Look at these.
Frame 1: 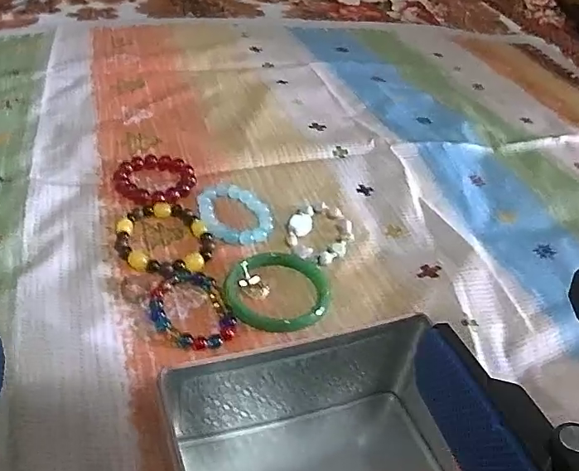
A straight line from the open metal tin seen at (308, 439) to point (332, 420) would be 1.9 centimeters long.
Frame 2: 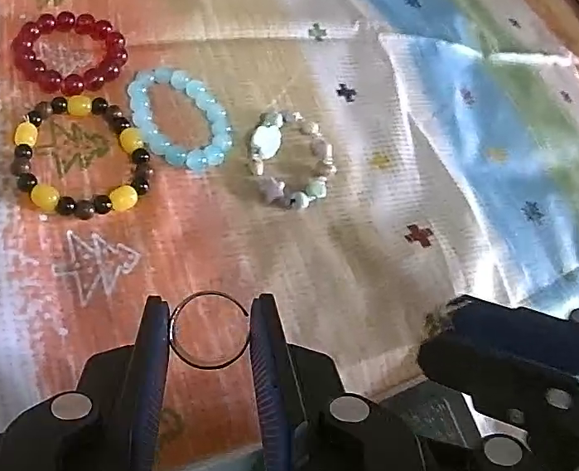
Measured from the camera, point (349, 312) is 27.3 centimeters away.
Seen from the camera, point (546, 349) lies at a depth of 14.9 centimeters.
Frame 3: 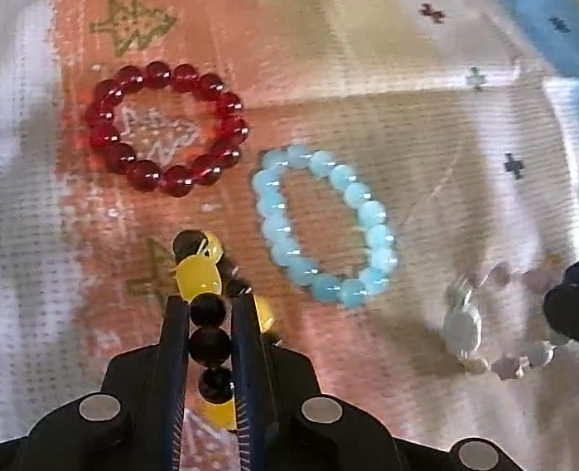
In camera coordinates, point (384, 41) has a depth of 27.6 centimeters.
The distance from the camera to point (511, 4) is 34.0 centimeters.
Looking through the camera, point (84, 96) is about 21.2 centimeters away.
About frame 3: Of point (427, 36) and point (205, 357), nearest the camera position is point (205, 357).
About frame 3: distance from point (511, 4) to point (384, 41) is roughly 15.0 centimeters
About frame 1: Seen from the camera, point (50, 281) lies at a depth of 32.1 centimeters.
